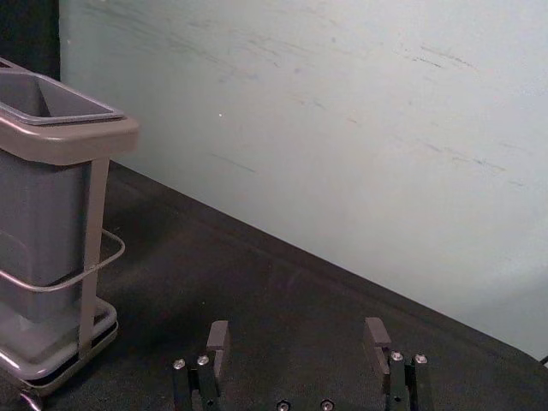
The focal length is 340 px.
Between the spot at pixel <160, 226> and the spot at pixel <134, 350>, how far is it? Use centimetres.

16 centimetres

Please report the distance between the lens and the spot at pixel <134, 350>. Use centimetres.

25 centimetres

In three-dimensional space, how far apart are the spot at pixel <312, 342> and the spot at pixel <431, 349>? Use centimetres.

13 centimetres

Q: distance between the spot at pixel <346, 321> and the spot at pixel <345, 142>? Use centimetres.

41 centimetres

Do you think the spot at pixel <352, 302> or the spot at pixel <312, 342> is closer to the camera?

the spot at pixel <312, 342>

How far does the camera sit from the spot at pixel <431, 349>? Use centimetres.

34 centimetres

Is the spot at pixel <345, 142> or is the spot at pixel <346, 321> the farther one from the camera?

the spot at pixel <345, 142>

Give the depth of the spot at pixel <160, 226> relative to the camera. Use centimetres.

39 centimetres

